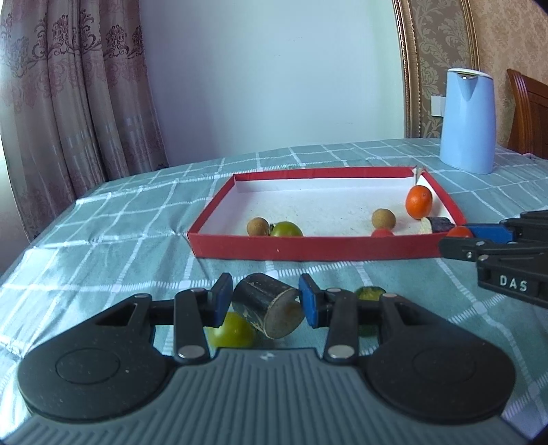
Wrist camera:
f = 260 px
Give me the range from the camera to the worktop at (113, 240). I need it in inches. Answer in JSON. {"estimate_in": 13.7}
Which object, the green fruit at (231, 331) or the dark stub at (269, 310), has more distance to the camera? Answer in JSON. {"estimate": "green fruit"}
